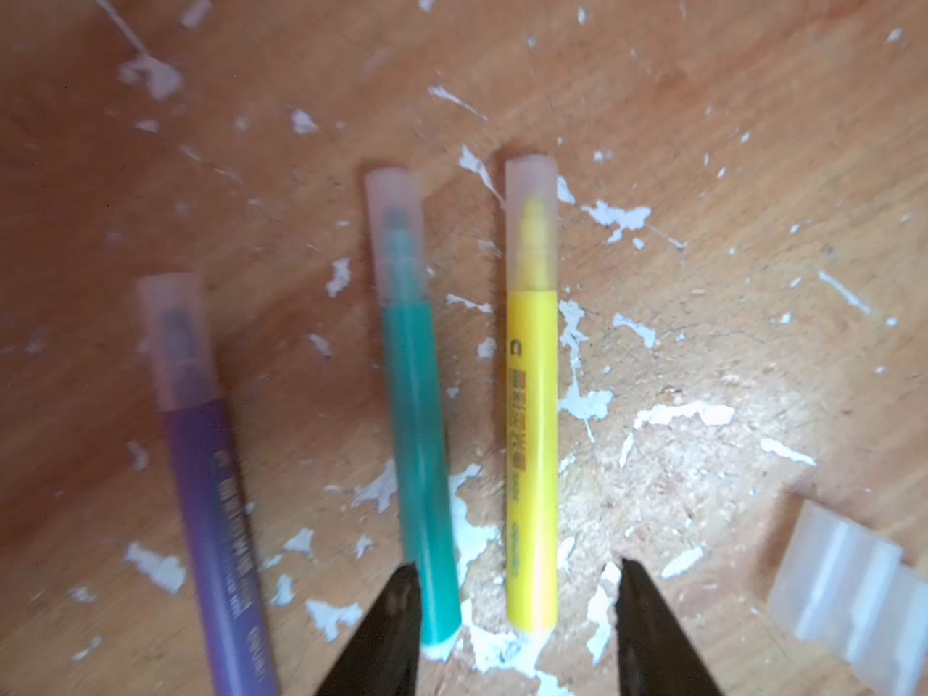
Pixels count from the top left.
What's the minimum gripper opening that fits around the yellow pen @ column 531, row 450? Reply in plain English.
About 1.5 centimeters across.

Determine the distance from the green pen @ column 419, row 421 to the table @ column 858, row 119. Reply in plain English.
My estimate is 16.1 centimeters.

